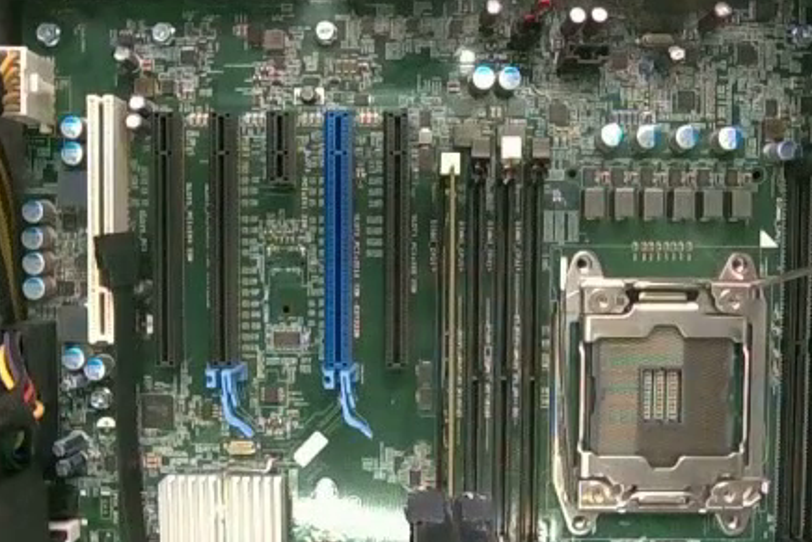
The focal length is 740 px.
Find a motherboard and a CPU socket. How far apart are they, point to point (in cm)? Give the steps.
Motherboard: at (464, 237), depth ≈ 26.3 cm
CPU socket: at (658, 358), depth ≈ 26.2 cm
Difference in the image plane ≈ 8.2 cm
Depth difference = 26.3 − 26.2 = 0.1 cm
Straight-line distance = √(difference in the image plane² + depth difference²) = √(8.2² + 0.1²) = 8.2 cm
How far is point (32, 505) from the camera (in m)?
0.239
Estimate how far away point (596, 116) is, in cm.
26.3
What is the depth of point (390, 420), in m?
0.267
